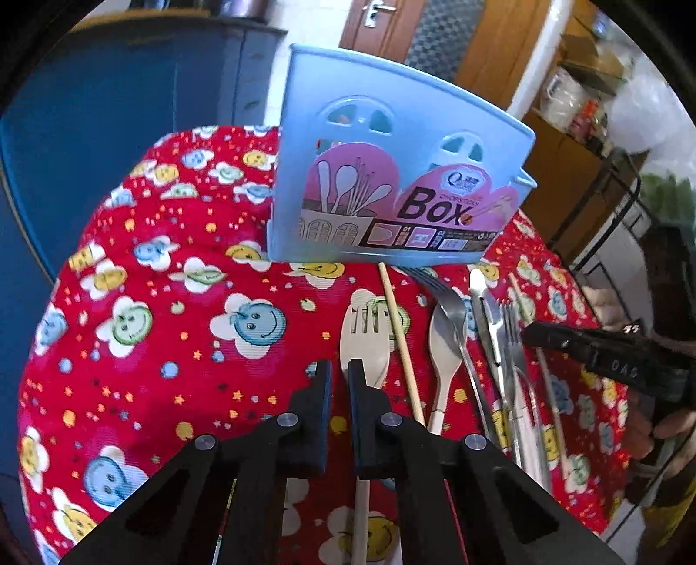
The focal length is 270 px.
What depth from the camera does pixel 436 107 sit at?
0.325 ft

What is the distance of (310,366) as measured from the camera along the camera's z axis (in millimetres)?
133

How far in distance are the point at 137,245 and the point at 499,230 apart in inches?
11.41

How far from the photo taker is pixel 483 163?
0.422 ft

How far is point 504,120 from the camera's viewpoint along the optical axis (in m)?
0.10

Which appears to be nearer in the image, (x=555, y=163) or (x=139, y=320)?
(x=139, y=320)

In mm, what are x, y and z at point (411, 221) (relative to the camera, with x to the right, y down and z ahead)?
(43, -48, 160)

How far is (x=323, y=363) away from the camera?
0.11 m

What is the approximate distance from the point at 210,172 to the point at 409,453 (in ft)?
0.94

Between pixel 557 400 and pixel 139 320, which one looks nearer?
pixel 139 320

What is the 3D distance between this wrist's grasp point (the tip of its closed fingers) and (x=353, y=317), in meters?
0.03

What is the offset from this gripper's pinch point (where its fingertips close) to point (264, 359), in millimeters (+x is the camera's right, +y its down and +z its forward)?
(-38, -4, -3)

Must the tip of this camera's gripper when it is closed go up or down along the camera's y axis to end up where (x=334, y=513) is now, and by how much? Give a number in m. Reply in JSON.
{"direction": "down", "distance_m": 0.060}

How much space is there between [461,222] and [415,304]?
68 millimetres

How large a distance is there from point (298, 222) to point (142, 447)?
14.7 cm

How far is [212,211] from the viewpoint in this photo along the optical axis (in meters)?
0.20

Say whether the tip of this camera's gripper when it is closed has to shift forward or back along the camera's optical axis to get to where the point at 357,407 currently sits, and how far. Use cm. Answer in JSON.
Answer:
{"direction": "back", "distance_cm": 4.3}

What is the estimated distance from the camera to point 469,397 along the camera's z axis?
0.463ft

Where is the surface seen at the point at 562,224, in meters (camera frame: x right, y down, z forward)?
(0.440, -0.148, 0.389)

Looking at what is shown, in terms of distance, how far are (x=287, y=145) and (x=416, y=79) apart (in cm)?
7.0

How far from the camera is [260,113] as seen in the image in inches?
41.01

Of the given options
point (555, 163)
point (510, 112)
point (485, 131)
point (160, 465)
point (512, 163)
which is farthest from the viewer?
point (510, 112)

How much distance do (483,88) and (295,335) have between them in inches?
56.65

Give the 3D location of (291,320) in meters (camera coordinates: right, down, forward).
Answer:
(-0.027, 0.012, 0.140)

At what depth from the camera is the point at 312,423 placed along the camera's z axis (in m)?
0.08

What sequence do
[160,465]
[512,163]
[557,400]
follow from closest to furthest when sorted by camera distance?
[160,465] < [512,163] < [557,400]

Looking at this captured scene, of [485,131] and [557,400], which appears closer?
[485,131]
